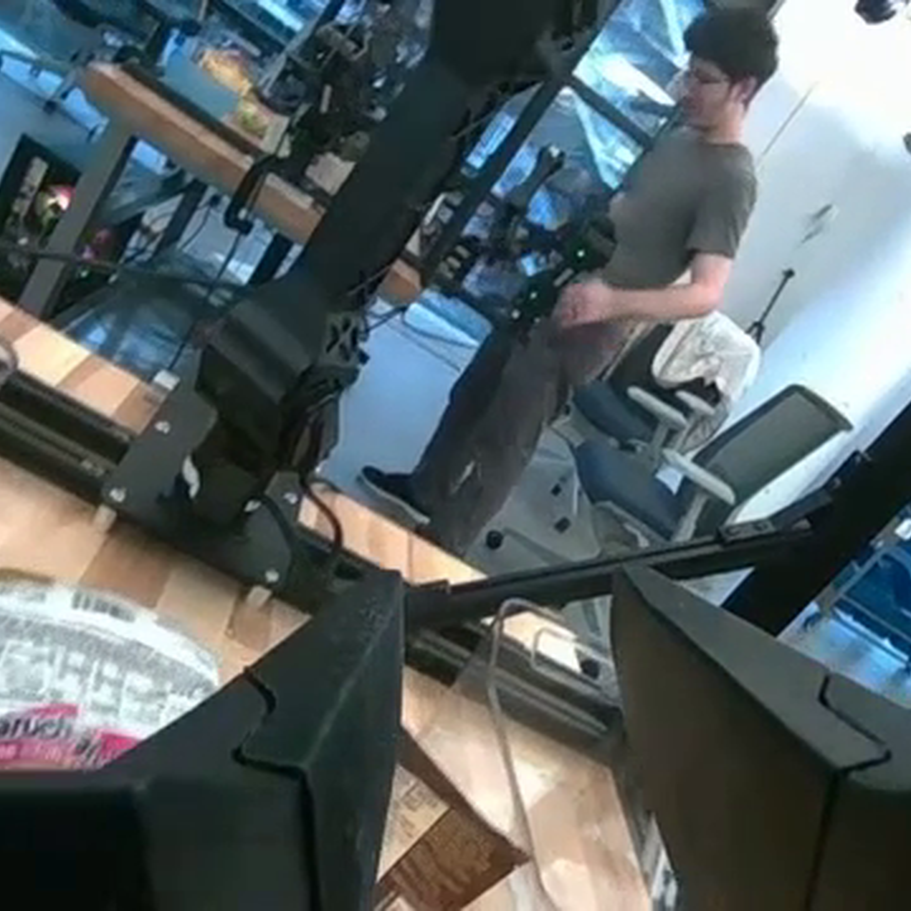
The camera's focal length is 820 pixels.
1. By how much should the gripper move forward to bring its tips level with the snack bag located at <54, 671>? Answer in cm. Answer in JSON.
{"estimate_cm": 19.7}
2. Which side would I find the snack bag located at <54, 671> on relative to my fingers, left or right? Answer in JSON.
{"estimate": "left"}
